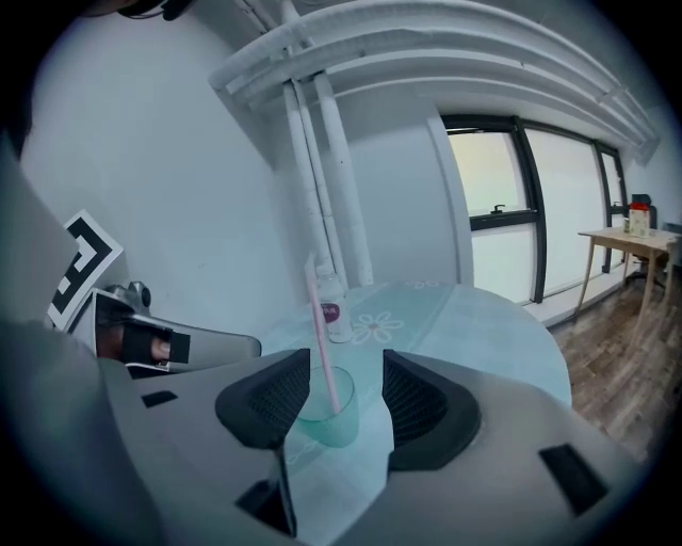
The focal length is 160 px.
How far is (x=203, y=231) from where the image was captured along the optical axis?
484 mm

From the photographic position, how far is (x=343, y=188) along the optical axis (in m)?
0.692

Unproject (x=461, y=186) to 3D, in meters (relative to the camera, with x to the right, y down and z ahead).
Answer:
(0.678, -0.489, 0.730)

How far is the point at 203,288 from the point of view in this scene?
0.465 m

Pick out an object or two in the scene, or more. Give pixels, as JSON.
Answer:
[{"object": "wooden desk", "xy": [628, 240]}]

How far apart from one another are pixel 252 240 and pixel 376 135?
2.986ft

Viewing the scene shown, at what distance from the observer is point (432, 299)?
485 millimetres

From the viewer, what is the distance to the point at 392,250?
91.8 centimetres

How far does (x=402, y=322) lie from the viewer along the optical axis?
40.3cm

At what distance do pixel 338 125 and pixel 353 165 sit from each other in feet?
0.816

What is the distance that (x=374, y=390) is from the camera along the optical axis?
0.229 m

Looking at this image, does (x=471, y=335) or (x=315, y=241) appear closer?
(x=471, y=335)

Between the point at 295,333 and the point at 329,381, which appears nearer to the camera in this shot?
the point at 329,381

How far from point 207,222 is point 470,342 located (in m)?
0.883

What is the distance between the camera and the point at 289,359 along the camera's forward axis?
0.294 ft

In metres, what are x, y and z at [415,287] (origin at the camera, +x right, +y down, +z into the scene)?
(0.289, 0.061, 0.609)

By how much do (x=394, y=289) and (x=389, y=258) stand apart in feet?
1.109
